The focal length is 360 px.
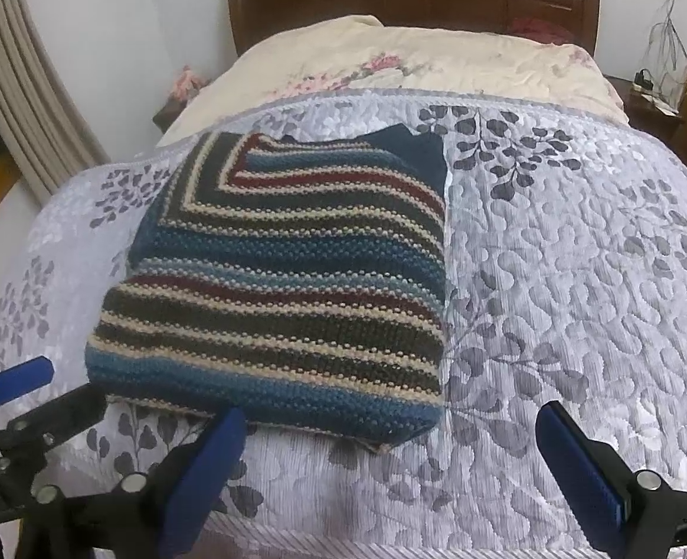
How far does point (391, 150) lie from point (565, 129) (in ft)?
0.898

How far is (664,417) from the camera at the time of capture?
0.541 feet

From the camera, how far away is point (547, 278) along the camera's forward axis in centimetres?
27.3

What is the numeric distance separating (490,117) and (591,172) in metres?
0.147

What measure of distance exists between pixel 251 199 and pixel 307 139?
180 millimetres

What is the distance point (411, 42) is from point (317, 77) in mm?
438

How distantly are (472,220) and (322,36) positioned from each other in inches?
55.54

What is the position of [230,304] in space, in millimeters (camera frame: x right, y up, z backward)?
(-67, -14, -206)

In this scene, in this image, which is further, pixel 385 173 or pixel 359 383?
pixel 385 173

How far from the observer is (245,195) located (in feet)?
0.803

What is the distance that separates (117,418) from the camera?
0.242 meters

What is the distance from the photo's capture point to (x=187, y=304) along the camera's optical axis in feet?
0.662

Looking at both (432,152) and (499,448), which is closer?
(499,448)

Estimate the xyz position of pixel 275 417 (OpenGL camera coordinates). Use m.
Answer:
(-0.040, -0.076, -0.191)

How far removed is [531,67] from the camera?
1083 millimetres

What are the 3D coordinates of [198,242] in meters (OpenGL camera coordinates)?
(-0.093, 0.024, -0.219)

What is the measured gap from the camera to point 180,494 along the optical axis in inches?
2.73

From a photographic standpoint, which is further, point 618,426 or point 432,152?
point 432,152

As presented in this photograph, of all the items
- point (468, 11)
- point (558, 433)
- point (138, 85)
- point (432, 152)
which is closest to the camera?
point (558, 433)

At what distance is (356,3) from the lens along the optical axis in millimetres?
1381

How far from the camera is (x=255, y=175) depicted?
260 millimetres

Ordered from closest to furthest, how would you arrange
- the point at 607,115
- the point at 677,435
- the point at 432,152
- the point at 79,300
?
the point at 677,435 → the point at 432,152 → the point at 79,300 → the point at 607,115

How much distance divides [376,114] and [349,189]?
222 millimetres
